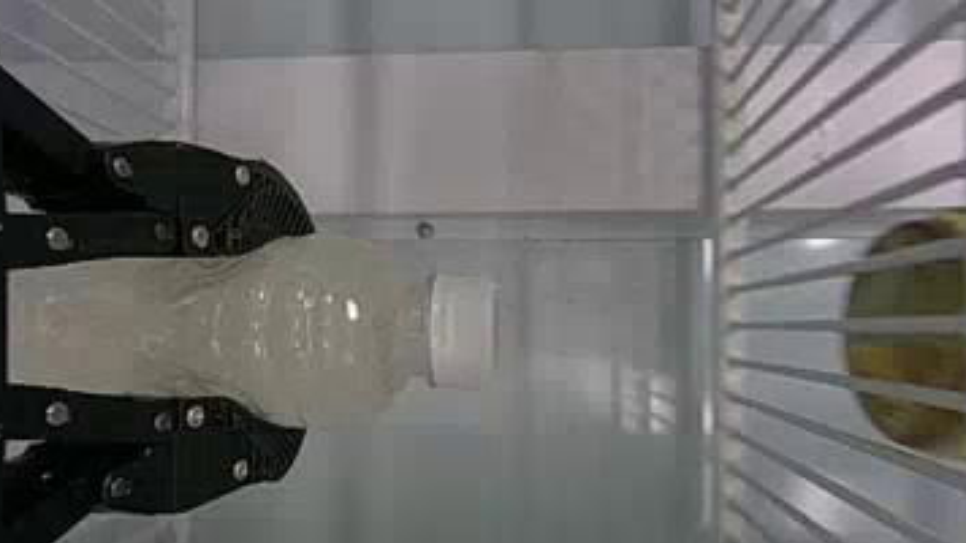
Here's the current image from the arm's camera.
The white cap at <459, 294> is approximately 1.6 centimeters in width.
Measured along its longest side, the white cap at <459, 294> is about 2.8 centimeters.
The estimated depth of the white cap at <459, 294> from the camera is 15.2 centimeters.
